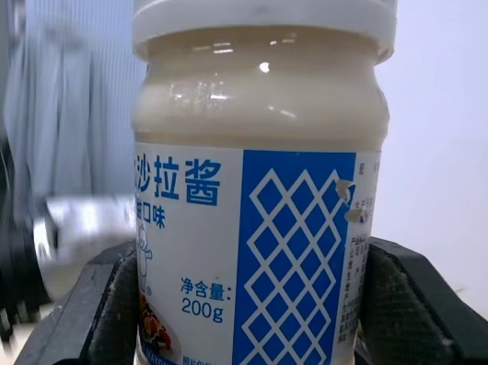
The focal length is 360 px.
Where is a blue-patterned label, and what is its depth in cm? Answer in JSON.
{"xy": [252, 243], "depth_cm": 6.4}
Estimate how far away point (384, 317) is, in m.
0.076
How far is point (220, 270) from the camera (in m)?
0.066
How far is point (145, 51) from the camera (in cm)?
7.3
